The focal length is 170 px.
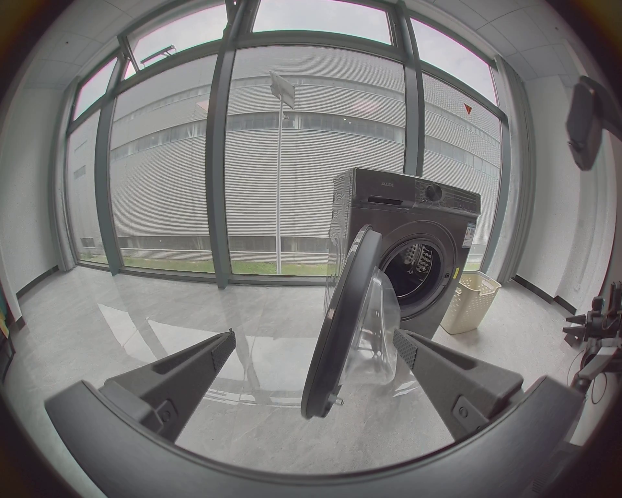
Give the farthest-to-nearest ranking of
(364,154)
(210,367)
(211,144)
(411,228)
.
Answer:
(364,154) → (211,144) → (411,228) → (210,367)

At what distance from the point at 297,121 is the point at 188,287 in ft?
5.081

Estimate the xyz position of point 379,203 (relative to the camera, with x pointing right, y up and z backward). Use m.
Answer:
(0.215, 0.142, -0.492)

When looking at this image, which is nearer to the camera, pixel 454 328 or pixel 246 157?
pixel 454 328

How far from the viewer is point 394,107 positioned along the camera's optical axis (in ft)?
3.184

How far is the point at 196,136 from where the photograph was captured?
96.0 cm

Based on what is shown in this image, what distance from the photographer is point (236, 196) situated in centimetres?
117.6

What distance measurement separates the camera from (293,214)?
124.6 cm

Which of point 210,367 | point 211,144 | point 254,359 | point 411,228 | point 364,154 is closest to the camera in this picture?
point 210,367

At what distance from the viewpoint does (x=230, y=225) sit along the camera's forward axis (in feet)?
4.091

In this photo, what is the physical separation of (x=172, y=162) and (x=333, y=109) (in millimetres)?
1295

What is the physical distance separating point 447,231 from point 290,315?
0.956m

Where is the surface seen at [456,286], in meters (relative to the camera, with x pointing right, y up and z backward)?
(0.685, -0.174, -0.620)

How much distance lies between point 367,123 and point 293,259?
3.952 ft

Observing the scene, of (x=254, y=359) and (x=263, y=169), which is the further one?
(x=263, y=169)

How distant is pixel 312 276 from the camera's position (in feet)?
4.641

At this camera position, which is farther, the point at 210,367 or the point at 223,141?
the point at 223,141

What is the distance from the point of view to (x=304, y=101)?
95.2 centimetres

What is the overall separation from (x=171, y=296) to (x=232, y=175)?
105.3 centimetres

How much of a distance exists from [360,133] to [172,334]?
1792 millimetres

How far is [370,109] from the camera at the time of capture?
0.978 m

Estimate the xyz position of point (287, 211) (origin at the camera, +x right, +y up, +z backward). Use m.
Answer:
(-0.171, 0.277, -1.238)

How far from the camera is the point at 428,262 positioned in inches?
26.64
